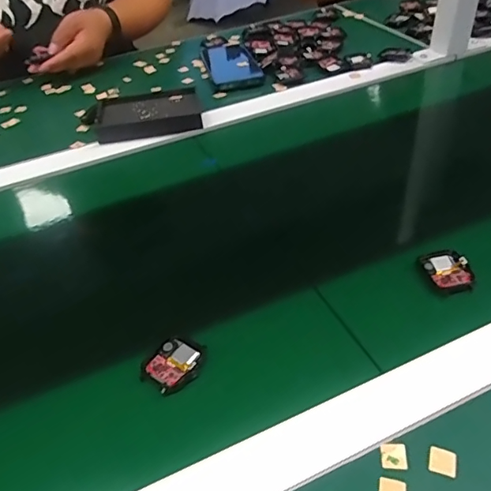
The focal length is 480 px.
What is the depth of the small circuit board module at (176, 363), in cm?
36.4
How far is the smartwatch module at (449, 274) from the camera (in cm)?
41.3
